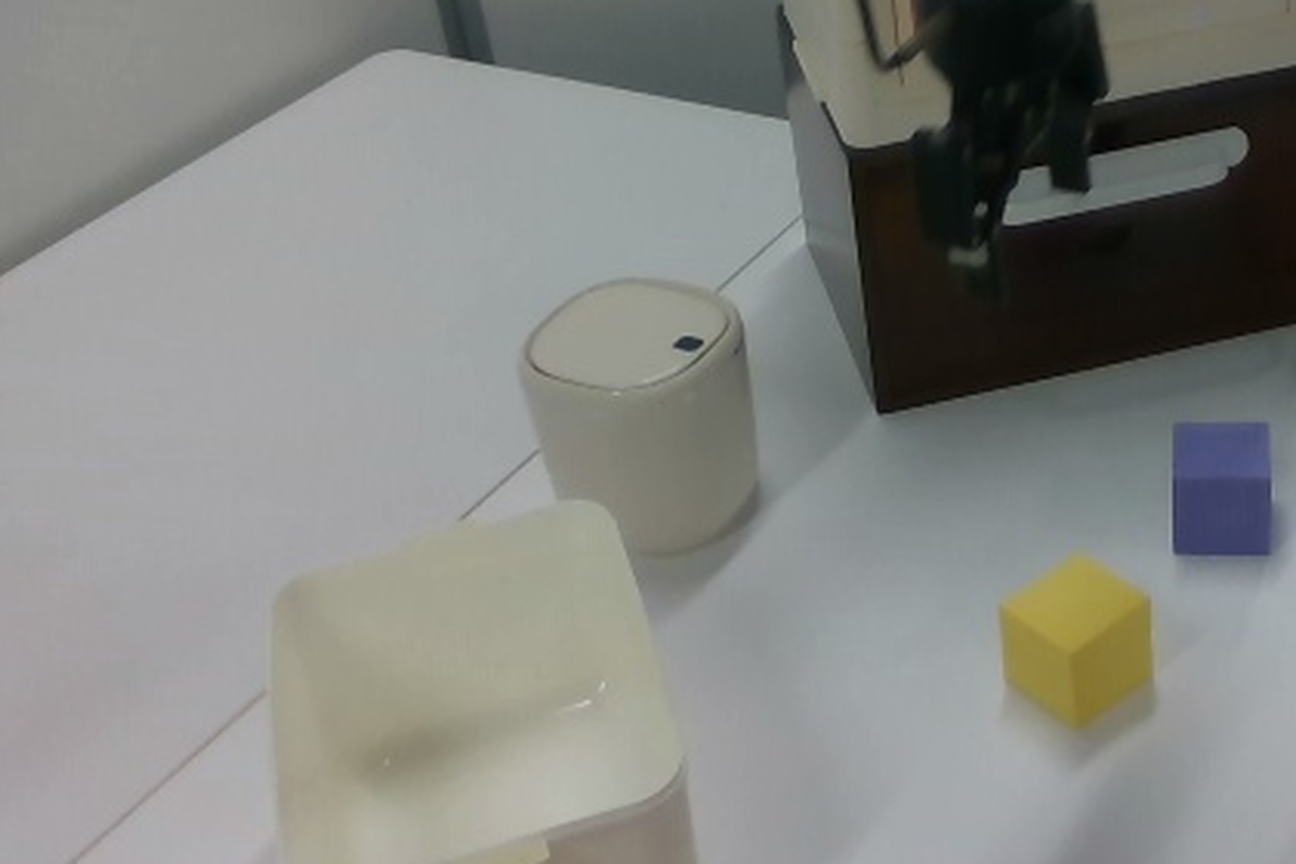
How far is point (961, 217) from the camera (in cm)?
87.2
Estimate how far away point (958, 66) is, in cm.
86.3
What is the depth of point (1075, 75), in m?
0.968
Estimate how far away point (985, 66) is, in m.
0.856
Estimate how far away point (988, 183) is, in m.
0.893
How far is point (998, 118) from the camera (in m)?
0.879
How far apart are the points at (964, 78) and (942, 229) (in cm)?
7.3
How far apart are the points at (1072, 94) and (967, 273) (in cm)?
10.2
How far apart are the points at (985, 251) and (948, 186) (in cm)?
5.4
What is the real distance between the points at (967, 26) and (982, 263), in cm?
12.4
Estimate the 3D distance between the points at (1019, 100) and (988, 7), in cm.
6.4
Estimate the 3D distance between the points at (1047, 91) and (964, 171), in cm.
7.5
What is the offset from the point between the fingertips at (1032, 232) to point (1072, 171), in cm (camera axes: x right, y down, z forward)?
2.2, -3.3, 2.0
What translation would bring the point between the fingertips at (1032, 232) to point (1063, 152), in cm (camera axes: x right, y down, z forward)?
1.7, -4.2, 1.5
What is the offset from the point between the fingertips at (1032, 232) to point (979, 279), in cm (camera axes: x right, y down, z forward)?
-2.8, 2.4, -4.1
